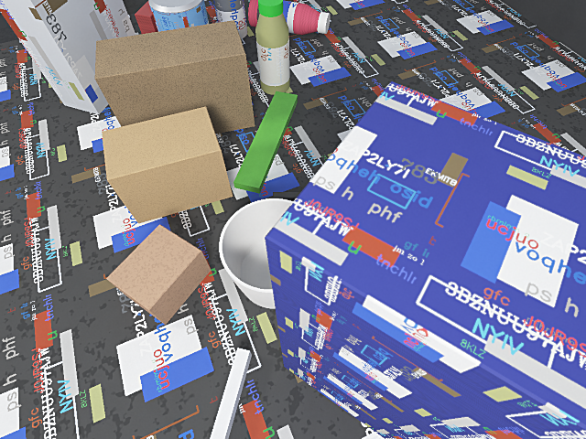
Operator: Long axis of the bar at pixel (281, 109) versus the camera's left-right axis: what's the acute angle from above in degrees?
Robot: 74
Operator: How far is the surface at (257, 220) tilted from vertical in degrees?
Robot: 7
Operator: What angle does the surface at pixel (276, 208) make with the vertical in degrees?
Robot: 6
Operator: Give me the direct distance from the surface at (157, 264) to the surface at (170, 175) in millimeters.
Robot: 92
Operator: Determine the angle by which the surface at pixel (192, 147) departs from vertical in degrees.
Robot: 90
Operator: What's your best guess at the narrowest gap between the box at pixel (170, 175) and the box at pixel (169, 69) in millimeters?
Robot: 40
